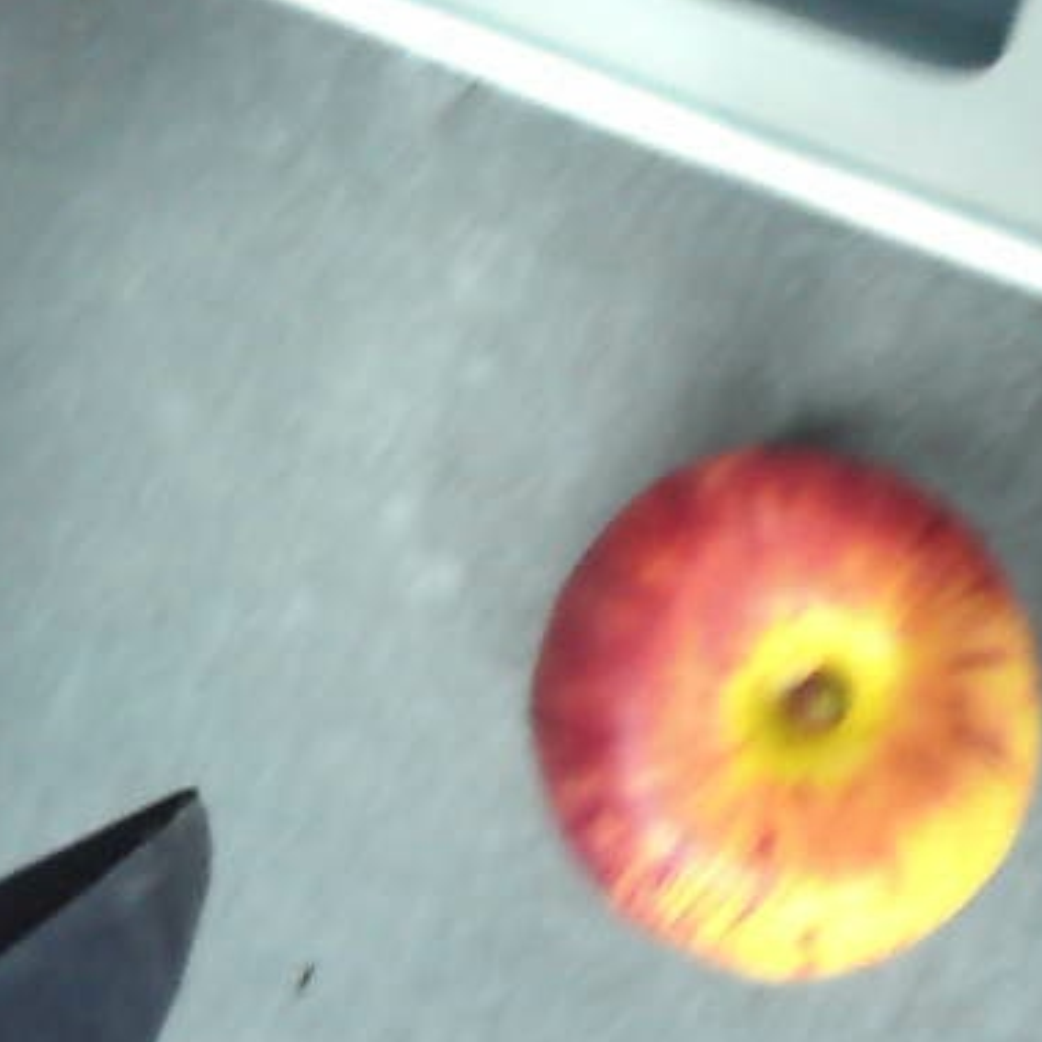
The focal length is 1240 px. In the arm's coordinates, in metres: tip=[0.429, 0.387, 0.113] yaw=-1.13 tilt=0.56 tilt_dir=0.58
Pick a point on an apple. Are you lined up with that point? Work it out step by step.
Apple: pixel (789, 712)
Where the gripper would land: (666, 821)
Offset right in the picture ≈ 0.015 m
Offset up in the picture ≈ 0.014 m
Picture right, in the arm's axes = (cos(yaw), sin(yaw)) = (cos(-1.13), sin(-1.13)) = (0.427, -0.904)
Picture up, in the arm's axes = (-sin(yaw), cos(yaw)) = (0.904, 0.427)
Move = offset right × picture right + offset up × picture up = 0.015 × (0.427, -0.904) + 0.014 × (0.904, 0.427) = (0.019, -0.008) m
New position = tip + move = (0.429, 0.387) + (0.019, -0.008) = (0.448, 0.379) m
Length of the move = √(0.019² + (-0.008)²) = 0.021 m
Lined up (within 0.02 m)? 0.021 ≥ 0.02, so no
